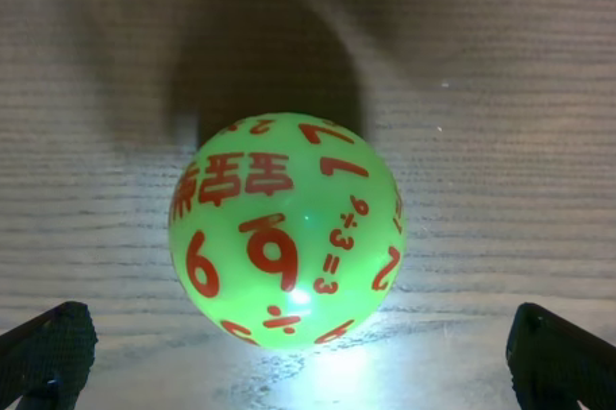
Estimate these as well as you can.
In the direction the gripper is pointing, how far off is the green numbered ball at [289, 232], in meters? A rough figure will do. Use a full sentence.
The forward distance from the fingertips along the gripper's pointing direction to the green numbered ball at [289, 232] is 0.01 m.
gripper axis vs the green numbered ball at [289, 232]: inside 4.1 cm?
yes
